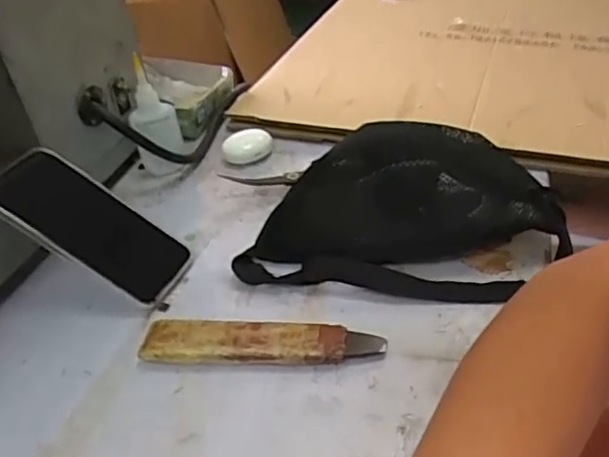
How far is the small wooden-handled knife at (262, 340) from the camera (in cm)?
47.4
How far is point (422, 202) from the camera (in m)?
0.481
